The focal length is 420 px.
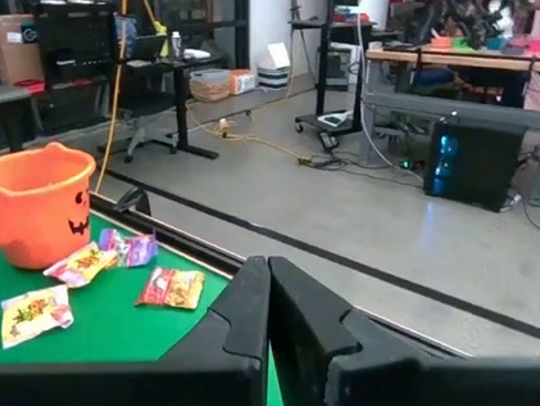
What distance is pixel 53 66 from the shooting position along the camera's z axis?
218.2 centimetres

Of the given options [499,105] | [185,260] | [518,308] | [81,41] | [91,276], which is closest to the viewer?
[91,276]

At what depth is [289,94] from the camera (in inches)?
220.76

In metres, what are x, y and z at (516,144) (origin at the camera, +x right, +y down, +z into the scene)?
(1.428, -0.342, 2.546)

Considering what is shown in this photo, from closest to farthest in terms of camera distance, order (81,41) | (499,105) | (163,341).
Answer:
(163,341)
(81,41)
(499,105)

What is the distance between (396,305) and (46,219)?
165.2 cm

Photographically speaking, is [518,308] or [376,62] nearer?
[518,308]

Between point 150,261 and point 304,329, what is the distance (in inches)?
21.47

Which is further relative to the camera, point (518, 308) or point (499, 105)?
point (499, 105)

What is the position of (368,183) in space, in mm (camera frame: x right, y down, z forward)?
(703, -144, 3078)

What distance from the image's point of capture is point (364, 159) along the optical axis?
347.4 cm

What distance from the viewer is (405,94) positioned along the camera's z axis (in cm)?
317.1

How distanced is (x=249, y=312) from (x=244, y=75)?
5.88 meters

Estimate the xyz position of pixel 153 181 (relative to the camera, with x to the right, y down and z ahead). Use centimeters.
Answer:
(-86.6, -15.7, 301.6)

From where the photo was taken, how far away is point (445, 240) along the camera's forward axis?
93.69 inches

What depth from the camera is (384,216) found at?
102.94 inches

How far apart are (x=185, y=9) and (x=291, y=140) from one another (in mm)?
2546

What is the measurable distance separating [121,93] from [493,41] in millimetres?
2648

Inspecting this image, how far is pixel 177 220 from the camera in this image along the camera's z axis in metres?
2.53

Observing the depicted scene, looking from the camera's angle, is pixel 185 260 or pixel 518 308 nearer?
pixel 185 260

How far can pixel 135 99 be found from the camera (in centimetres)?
334.3

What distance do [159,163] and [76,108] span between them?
2.915 feet

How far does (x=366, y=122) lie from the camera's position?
341.3 cm
